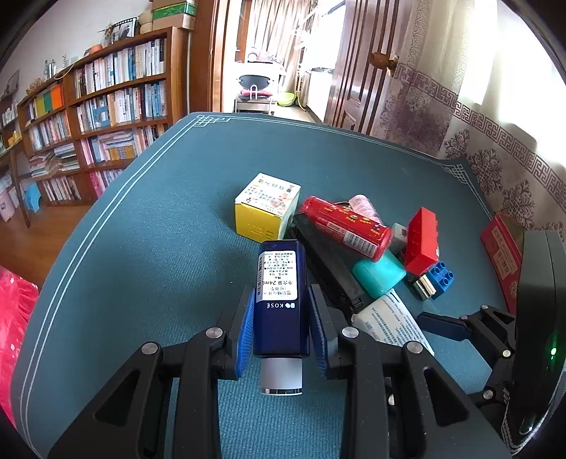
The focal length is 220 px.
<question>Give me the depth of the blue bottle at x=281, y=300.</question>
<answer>0.107 m</answer>
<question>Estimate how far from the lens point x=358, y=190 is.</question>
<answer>0.295 m</answer>
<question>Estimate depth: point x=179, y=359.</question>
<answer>0.066 m</answer>
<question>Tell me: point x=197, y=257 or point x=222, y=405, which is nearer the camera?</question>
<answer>Point x=222, y=405</answer>
